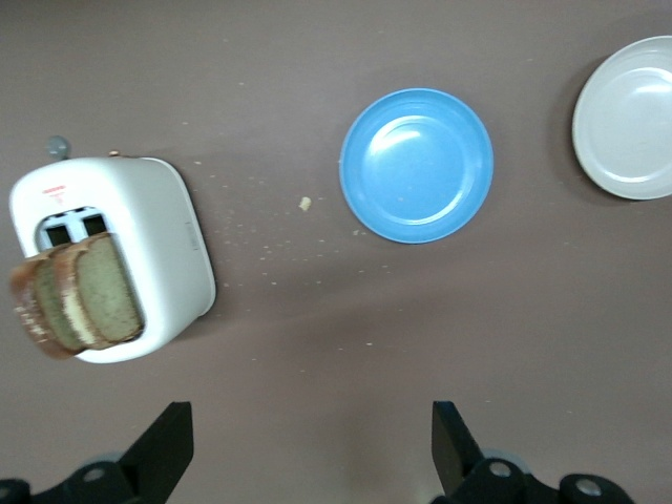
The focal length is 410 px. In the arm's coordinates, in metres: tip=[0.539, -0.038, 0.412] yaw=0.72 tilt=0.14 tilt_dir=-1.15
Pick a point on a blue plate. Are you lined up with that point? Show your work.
Blue plate: pixel (416, 154)
Going straight down, the gripper lands at: (343, 234)
Error right in the image ~ 0.100 m
Error up in the image ~ 0.106 m
Image right, in the arm's axes = (cos(yaw), sin(yaw)) = (cos(0.72), sin(0.72)) = (0.752, 0.659)
Image up, in the arm's axes = (-sin(yaw), cos(yaw)) = (-0.659, 0.752)
Move = error right * image right + error up * image up = 0.100 * (0.752, 0.659) + 0.106 * (-0.659, 0.752) = (0.005, 0.146) m
New position = tip + move = (0.539, -0.038) + (0.005, 0.146) = (0.544, 0.108) m
Distance to move = sqrt(0.005**2 + 0.146**2) = 0.146 m
Lined up (within 0.02 m)? 0.146 >= 0.02, so no
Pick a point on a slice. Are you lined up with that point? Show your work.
Slice: pixel (91, 278)
Going straight down, the gripper lands at: (343, 234)
Error right in the image ~ -0.232 m
Error up in the image ~ -0.002 m
Image right, in the arm's axes = (cos(yaw), sin(yaw)) = (cos(0.72), sin(0.72)) = (0.752, 0.659)
Image up, in the arm's axes = (-sin(yaw), cos(yaw)) = (-0.659, 0.752)
Move = error right * image right + error up * image up = -0.232 * (0.752, 0.659) + (-0.002) * (-0.659, 0.752) = (-0.173, -0.154) m
New position = tip + move = (0.539, -0.038) + (-0.173, -0.154) = (0.366, -0.192) m
Distance to move = sqrt((-0.173)**2 + (-0.154)**2) = 0.232 m
Lined up (within 0.02 m)? 0.232 >= 0.02, so no
